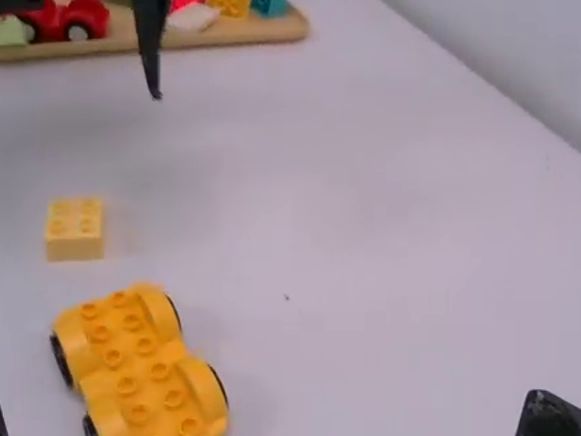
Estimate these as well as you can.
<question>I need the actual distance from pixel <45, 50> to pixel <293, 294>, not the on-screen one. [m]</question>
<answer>0.335 m</answer>
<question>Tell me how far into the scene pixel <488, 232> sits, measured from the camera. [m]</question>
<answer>0.389 m</answer>
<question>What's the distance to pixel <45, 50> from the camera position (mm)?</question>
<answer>465 mm</answer>
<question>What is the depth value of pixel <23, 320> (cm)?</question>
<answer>27.2 cm</answer>
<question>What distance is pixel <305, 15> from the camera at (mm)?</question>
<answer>641 mm</answer>
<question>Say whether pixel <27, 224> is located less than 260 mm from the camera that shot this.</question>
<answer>No</answer>
